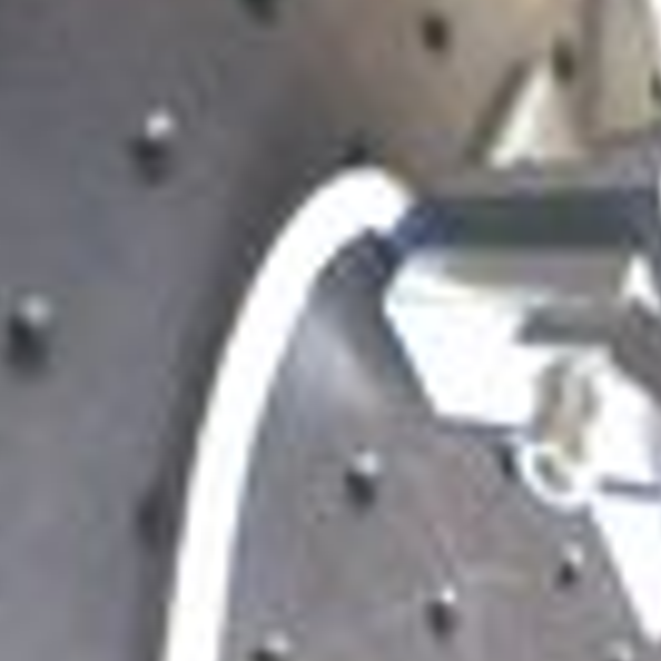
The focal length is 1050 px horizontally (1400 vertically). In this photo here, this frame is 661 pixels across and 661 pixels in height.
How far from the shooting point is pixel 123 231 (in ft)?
0.409

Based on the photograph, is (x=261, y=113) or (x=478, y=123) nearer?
(x=261, y=113)

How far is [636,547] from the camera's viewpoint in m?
0.196

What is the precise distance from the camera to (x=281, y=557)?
0.141 m

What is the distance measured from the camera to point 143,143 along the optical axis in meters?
0.126

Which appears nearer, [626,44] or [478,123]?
[478,123]

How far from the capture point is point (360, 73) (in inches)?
5.95

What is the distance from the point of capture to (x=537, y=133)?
0.568 ft

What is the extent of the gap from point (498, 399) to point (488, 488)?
0.032 m

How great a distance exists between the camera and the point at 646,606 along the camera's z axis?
0.200 m

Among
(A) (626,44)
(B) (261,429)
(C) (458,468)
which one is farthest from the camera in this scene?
(A) (626,44)

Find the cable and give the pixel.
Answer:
(261, 399)

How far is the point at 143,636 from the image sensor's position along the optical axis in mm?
127

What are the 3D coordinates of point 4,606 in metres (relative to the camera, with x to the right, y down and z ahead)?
(-0.037, 0.024, 0.114)

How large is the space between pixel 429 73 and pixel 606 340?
58mm

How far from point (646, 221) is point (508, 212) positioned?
0.066 feet

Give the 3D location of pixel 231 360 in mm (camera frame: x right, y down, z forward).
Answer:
(-12, 3, 129)

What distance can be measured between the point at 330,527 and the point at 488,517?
35 millimetres
